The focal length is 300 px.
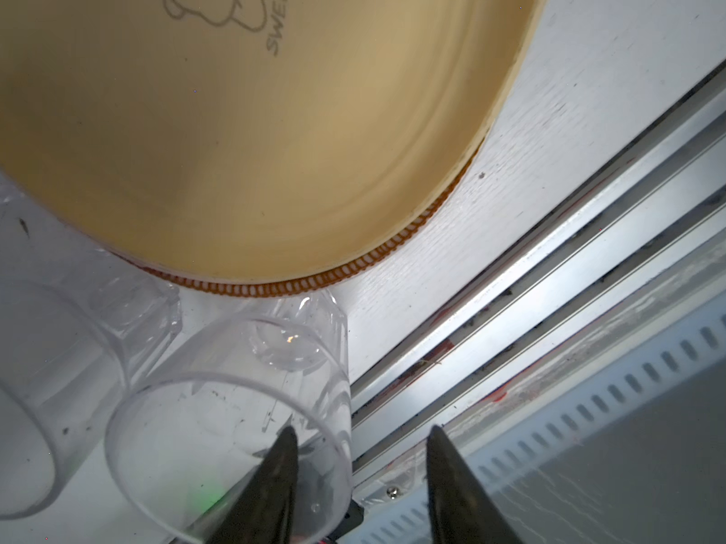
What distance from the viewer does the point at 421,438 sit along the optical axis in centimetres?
21.6

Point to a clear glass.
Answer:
[228,414]

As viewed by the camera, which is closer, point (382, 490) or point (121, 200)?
point (121, 200)

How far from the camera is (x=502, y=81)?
91 millimetres

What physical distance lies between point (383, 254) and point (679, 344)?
187 mm

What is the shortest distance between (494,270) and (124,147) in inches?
7.26

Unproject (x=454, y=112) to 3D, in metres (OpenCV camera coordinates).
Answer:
(0.032, -0.052, 0.106)

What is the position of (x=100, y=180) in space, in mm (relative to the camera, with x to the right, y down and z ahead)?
(-108, -35, 124)

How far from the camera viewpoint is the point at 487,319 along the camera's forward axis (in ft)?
0.612

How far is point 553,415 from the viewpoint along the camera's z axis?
20.2 cm

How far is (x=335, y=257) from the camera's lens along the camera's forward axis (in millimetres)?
125

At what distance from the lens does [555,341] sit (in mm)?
184

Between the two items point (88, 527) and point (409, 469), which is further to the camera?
point (88, 527)

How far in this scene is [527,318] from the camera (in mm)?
179

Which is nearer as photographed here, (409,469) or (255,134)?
(255,134)

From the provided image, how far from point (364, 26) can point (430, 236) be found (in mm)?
92

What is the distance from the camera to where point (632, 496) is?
0.225m

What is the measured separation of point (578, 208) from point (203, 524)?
222 millimetres

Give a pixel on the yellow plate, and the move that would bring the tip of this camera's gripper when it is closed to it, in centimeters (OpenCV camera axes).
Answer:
(256, 141), offset (-4.2, -9.9, 2.8)
